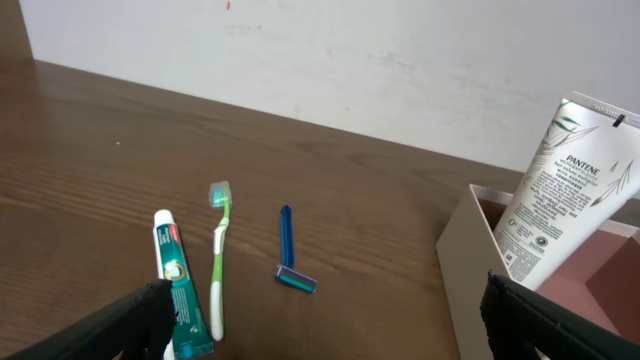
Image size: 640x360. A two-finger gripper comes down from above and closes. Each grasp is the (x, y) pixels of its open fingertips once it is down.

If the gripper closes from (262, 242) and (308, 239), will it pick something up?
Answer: Yes

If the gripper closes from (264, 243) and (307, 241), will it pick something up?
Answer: Yes

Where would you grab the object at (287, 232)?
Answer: [[262, 247], [309, 245]]

